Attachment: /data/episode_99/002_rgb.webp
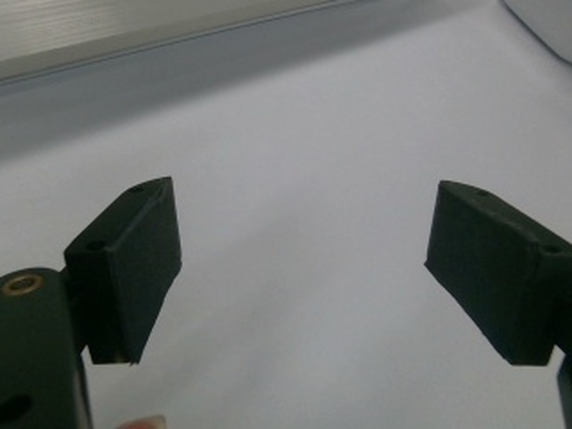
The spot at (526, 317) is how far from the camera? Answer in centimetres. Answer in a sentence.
The distance from the camera to the spot at (526, 317) is 7.8cm.

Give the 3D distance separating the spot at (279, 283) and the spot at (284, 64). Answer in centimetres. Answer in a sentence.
The segment joining the spot at (279, 283) and the spot at (284, 64) has a length of 15.0cm.

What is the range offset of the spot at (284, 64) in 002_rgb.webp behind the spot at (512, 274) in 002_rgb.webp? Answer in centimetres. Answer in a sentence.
The camera's distance to the spot at (284, 64) in 002_rgb.webp is greater than its distance to the spot at (512, 274) in 002_rgb.webp by 17.2cm.

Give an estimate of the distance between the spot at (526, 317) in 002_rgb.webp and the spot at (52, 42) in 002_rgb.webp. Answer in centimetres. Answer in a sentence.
The distance of the spot at (526, 317) in 002_rgb.webp from the spot at (52, 42) in 002_rgb.webp is about 22.8cm.

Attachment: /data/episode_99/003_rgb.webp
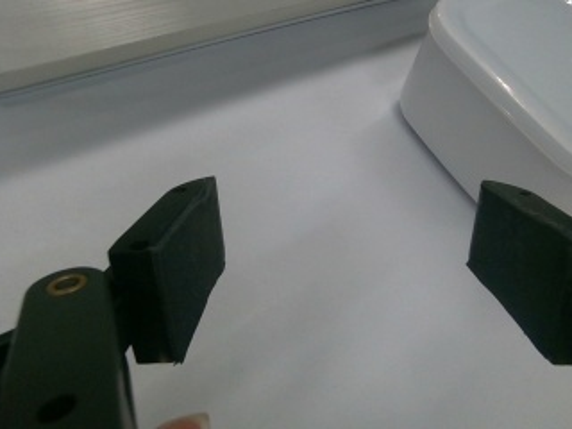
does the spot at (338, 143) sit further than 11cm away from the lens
yes

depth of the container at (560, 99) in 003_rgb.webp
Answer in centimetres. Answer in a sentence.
Along the camera's viewing axis, the container at (560, 99) in 003_rgb.webp is 15.7cm out.

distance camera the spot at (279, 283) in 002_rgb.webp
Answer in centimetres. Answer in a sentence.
Relative to the camera, the spot at (279, 283) in 002_rgb.webp sits at a depth of 17.3cm.

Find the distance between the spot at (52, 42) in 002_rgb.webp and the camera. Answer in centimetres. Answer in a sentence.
The camera is separated from the spot at (52, 42) in 002_rgb.webp by 19.2cm.

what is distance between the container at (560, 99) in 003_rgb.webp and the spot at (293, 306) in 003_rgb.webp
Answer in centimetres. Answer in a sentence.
A string stretched from the container at (560, 99) in 003_rgb.webp to the spot at (293, 306) in 003_rgb.webp would measure 14.6cm.

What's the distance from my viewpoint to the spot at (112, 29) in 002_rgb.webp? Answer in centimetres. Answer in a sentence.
In camera coordinates, the spot at (112, 29) in 002_rgb.webp has a depth of 20.7cm.

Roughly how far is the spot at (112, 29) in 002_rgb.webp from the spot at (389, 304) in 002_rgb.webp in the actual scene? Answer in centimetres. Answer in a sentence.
The direct distance between the spot at (112, 29) in 002_rgb.webp and the spot at (389, 304) in 002_rgb.webp works out to 20.2cm.

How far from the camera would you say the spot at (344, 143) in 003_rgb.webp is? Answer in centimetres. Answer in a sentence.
The spot at (344, 143) in 003_rgb.webp has a depth from the camera of 21.2cm.

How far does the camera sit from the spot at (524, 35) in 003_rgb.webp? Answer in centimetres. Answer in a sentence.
The range from the camera to the spot at (524, 35) in 003_rgb.webp is 17.8cm.

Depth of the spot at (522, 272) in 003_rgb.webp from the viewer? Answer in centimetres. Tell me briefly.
The camera depth at the spot at (522, 272) in 003_rgb.webp is 8.3cm.

